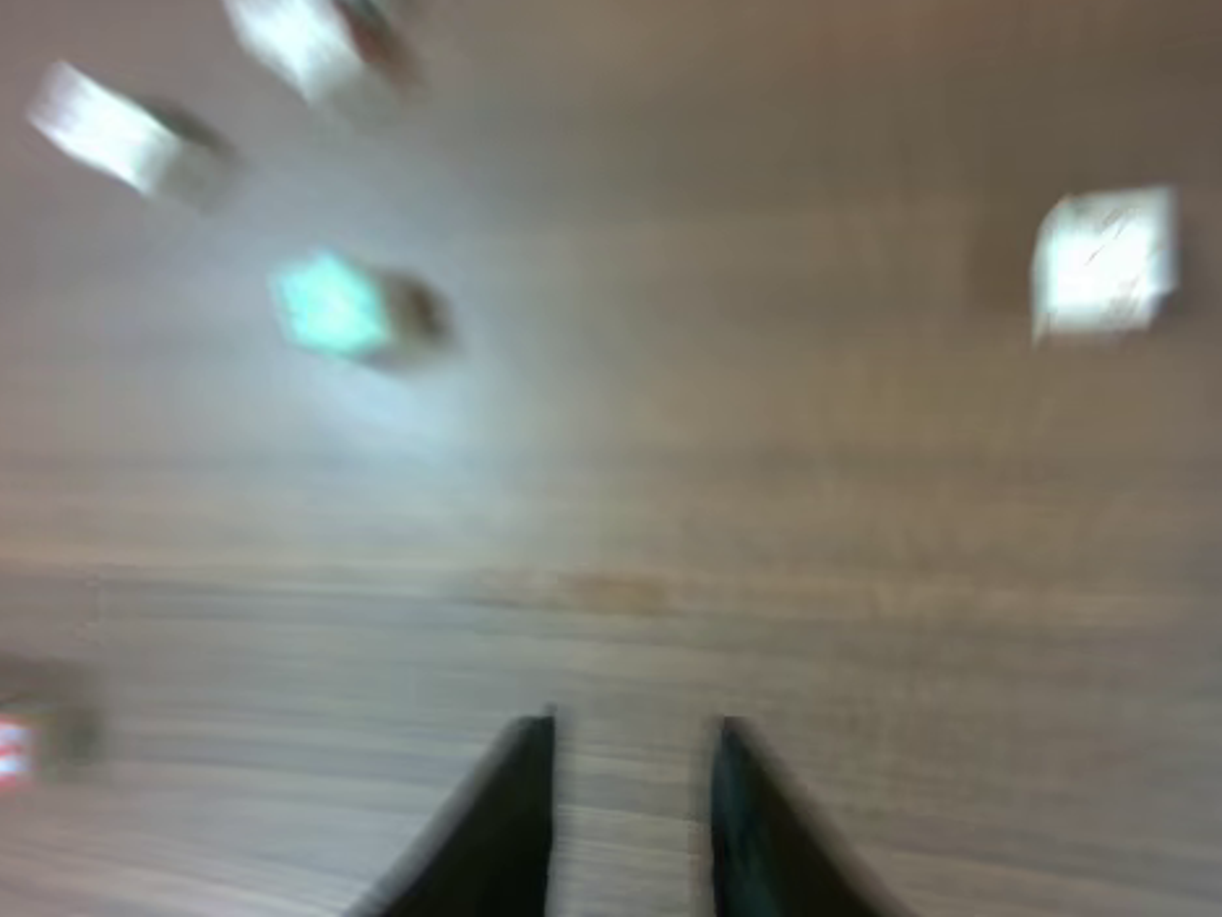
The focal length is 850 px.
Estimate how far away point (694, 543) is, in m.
0.33
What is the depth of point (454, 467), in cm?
35.4
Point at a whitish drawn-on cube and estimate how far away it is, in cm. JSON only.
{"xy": [87, 118], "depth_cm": 40.6}
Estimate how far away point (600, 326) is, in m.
0.34
